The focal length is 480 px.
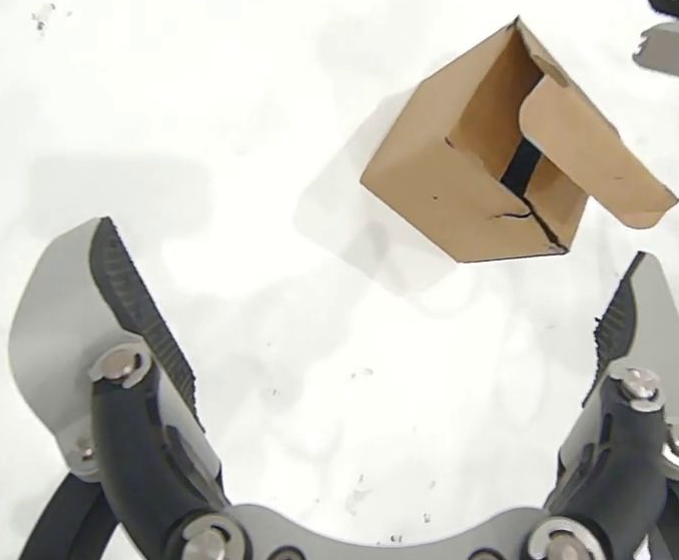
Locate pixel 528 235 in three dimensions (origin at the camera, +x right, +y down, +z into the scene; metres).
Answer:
(0.092, -0.021, 0.224)

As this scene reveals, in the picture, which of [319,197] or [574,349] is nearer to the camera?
[319,197]

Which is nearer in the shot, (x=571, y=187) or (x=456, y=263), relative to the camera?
(x=571, y=187)

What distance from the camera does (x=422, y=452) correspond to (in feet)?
0.894

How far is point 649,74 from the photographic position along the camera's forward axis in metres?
0.373

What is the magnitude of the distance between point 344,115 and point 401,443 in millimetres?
183

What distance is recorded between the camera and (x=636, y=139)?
362 mm

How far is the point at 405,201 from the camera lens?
0.253 m

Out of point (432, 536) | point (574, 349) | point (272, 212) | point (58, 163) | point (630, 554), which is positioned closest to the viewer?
point (630, 554)

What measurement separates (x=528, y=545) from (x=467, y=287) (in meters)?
0.237

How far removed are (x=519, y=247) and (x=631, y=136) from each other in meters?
0.216

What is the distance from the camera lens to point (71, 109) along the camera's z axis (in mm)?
207

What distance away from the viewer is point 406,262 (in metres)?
0.271

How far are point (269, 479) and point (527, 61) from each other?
0.234 metres

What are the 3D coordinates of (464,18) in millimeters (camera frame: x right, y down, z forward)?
(82, -172, 293)

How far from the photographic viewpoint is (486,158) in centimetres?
20.0

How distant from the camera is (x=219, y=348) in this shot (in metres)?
0.230
